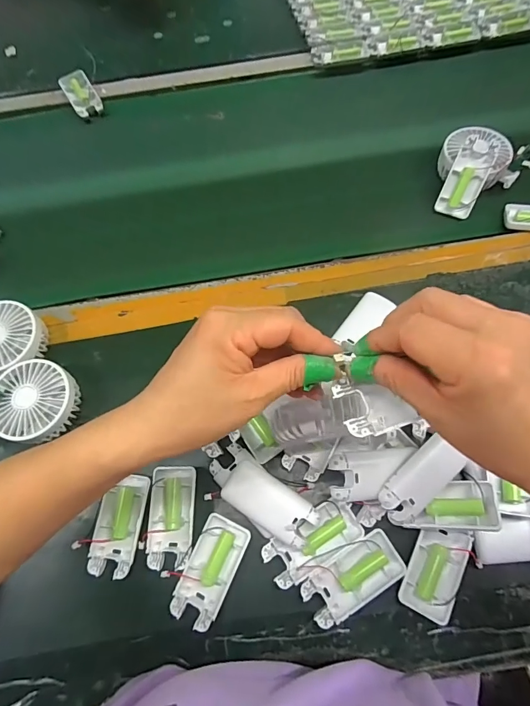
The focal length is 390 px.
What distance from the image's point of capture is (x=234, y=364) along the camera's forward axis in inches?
8.42

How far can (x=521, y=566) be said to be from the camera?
14.34 inches

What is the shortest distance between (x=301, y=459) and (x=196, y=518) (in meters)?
0.121

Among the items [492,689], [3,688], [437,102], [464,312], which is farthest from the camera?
[492,689]

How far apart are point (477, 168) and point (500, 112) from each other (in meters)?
0.164

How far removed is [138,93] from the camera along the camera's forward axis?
63.8cm

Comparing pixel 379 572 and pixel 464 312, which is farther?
pixel 379 572

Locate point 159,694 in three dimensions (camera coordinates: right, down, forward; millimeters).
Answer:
(-68, 221, 254)

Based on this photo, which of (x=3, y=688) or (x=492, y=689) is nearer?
(x=3, y=688)

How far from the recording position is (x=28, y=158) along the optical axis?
0.638m

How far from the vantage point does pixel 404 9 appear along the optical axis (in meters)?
0.665

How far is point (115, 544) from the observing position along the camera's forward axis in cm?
40.0

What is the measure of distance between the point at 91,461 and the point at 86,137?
24.55 inches

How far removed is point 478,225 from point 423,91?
0.813 feet

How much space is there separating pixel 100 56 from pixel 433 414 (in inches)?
32.31

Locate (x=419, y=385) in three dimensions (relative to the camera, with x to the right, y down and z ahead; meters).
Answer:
(0.085, 0.018, 0.216)

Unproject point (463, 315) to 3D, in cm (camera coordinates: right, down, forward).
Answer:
(10.0, -1.9, 19.8)

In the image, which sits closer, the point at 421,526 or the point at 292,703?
the point at 292,703

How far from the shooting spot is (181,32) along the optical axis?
0.703 m

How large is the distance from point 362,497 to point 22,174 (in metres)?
0.707

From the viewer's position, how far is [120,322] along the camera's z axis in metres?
0.483

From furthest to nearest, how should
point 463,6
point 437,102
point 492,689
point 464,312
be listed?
1. point 492,689
2. point 463,6
3. point 437,102
4. point 464,312

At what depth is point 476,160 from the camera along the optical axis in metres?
0.494
